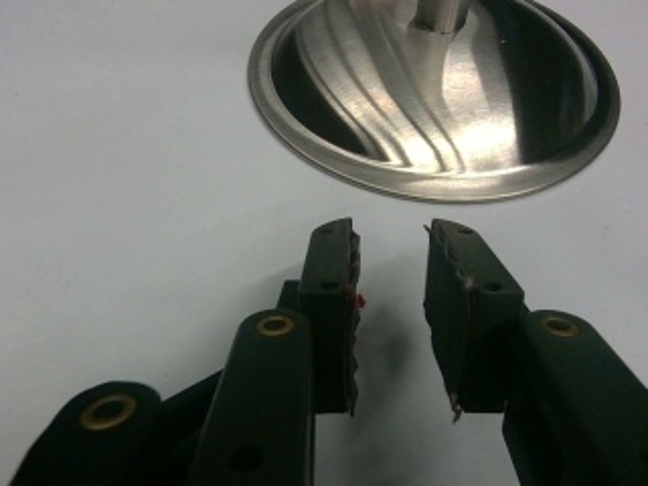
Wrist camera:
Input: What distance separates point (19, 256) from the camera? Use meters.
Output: I'd say 0.13 metres.
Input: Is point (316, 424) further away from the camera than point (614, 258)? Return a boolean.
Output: false
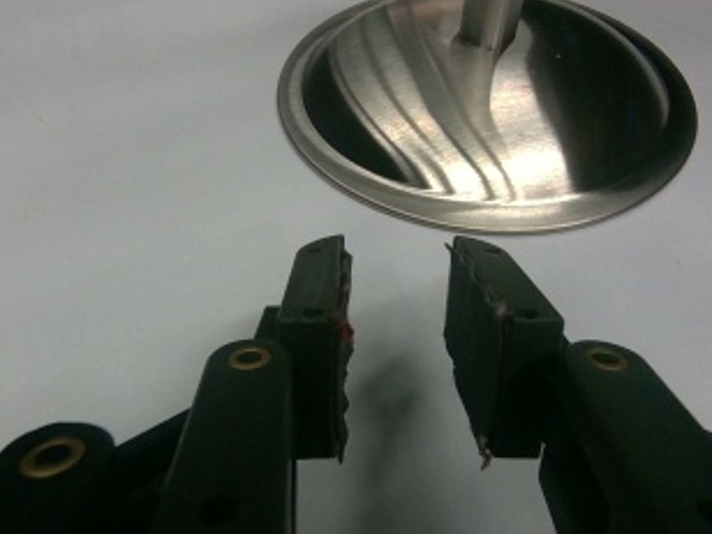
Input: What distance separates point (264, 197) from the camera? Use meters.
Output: I'd say 0.15 metres.
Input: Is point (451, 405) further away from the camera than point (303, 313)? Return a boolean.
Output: true
